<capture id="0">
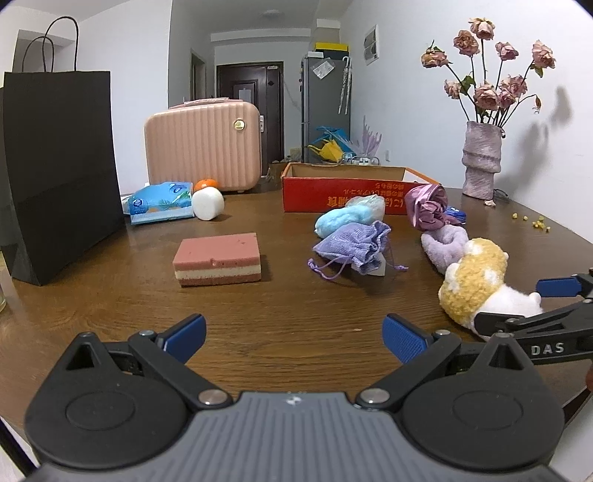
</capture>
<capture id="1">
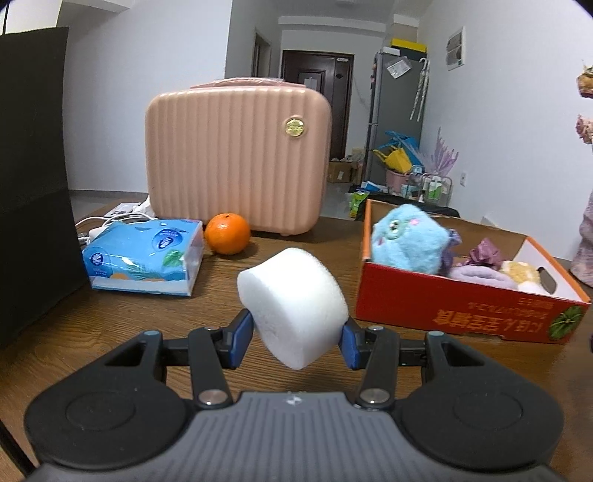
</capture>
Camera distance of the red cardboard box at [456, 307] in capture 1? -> 9.6 in
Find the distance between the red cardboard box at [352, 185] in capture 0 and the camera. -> 20.2 in
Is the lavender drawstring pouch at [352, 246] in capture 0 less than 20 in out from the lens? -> yes
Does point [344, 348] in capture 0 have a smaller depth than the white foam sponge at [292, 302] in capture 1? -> no
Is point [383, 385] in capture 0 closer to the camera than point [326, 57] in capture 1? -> yes
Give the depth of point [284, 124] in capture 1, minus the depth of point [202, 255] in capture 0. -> 2.2 in
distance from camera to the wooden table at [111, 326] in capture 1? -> 9.1 in
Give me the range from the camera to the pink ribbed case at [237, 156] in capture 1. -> 15.3 in
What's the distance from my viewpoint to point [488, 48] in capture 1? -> 40.7 in
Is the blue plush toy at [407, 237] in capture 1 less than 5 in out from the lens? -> no
